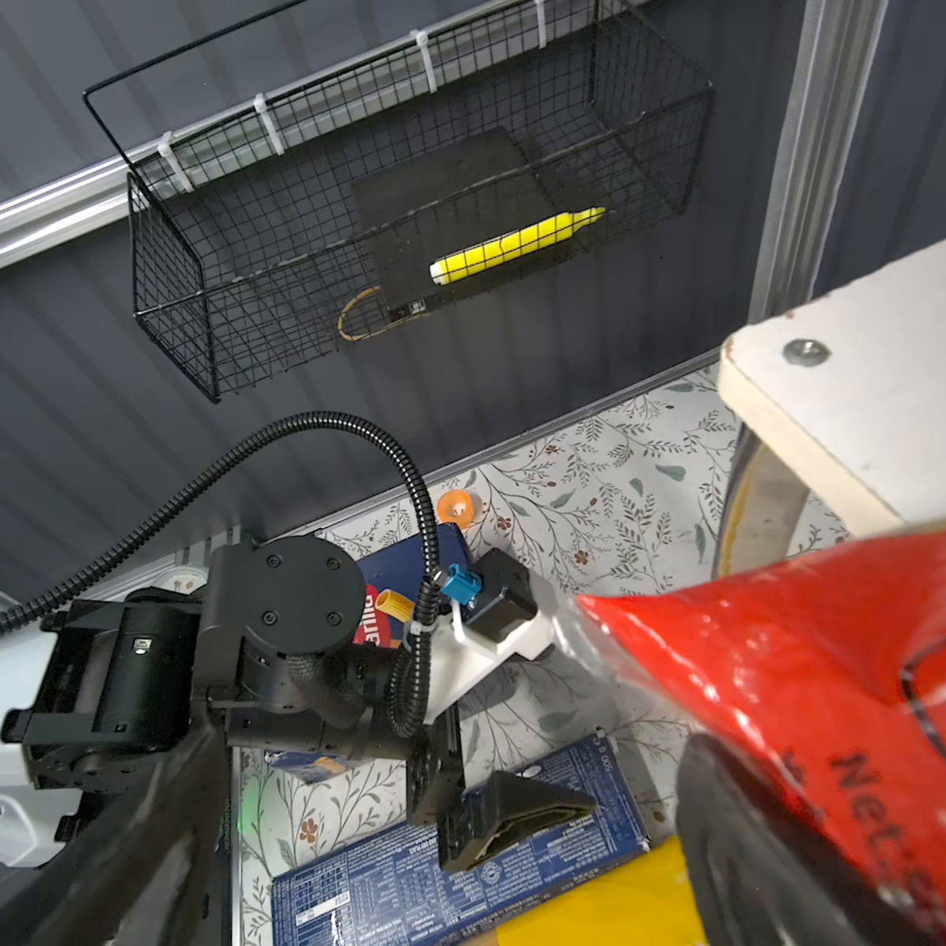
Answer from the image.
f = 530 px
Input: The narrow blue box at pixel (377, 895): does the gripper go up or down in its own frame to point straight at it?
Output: down
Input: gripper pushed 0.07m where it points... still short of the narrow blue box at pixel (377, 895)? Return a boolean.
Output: true
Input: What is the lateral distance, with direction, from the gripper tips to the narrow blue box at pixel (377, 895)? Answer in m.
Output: 0.057m left
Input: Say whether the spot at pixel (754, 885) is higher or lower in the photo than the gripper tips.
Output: lower
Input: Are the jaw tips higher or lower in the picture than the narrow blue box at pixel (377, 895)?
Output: higher
